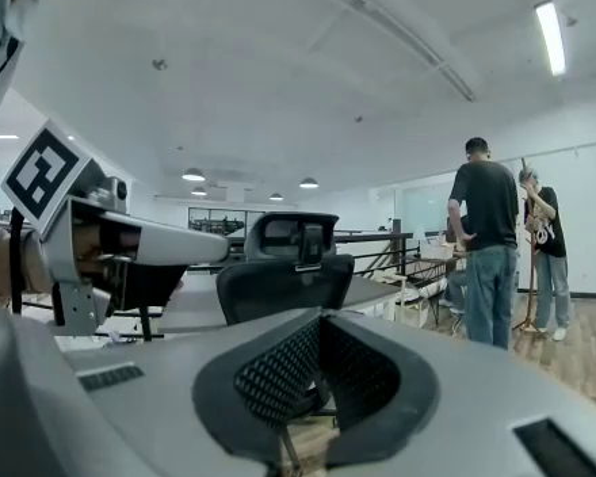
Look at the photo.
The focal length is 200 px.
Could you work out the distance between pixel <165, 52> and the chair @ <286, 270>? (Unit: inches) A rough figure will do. 135 inches
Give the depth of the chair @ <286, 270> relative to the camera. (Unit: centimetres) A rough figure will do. 64 centimetres
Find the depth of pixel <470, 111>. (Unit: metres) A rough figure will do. 2.30 metres
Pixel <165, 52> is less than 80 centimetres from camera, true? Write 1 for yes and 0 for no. 0
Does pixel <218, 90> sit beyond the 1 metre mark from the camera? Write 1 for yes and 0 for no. 1
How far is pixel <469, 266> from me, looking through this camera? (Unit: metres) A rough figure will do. 1.10 metres
